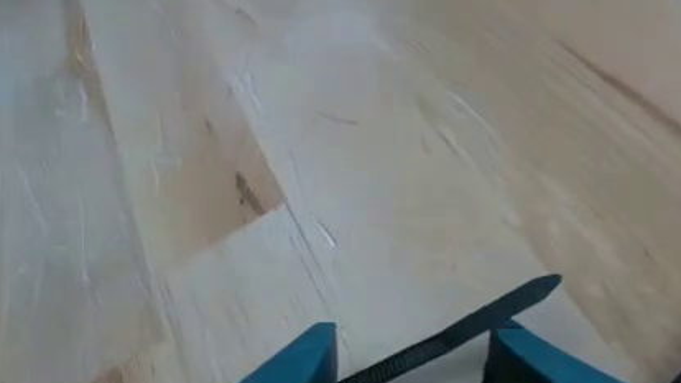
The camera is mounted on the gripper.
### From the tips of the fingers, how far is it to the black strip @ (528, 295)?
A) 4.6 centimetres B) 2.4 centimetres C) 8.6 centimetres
B)

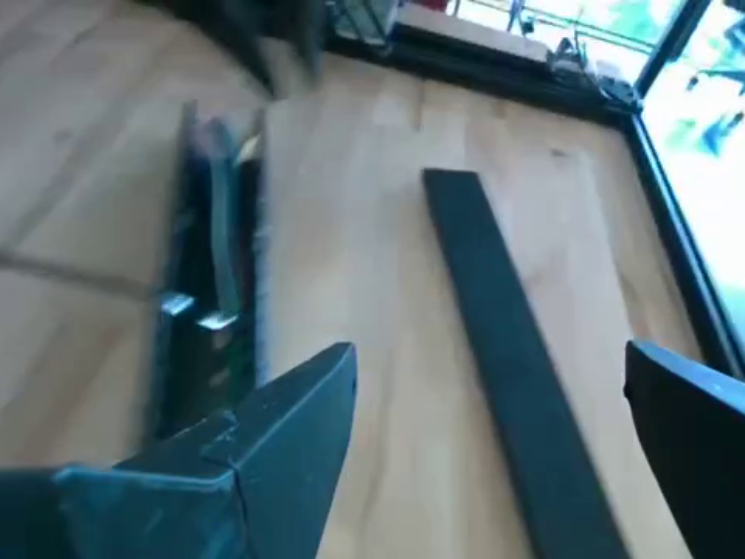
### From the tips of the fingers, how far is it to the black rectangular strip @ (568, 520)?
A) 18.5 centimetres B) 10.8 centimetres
A)

